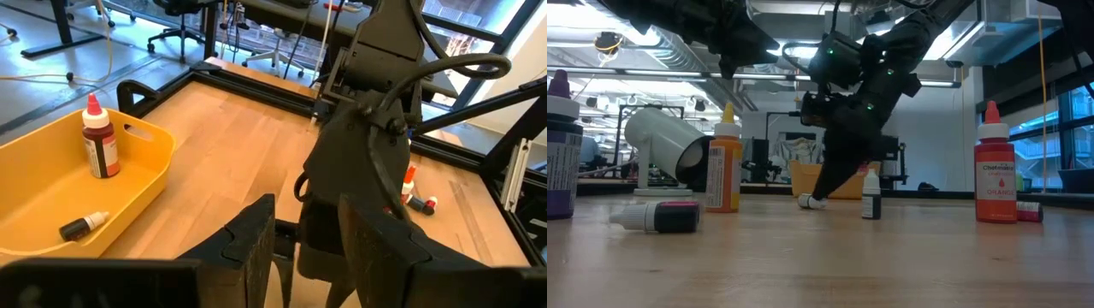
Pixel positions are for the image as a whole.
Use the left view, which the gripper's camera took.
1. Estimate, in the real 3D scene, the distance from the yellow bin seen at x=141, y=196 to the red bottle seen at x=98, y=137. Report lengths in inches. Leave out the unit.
4.1
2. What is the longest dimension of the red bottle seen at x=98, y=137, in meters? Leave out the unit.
0.116
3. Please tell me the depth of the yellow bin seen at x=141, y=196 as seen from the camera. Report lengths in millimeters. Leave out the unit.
318
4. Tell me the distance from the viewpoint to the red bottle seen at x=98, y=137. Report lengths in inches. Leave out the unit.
13.7
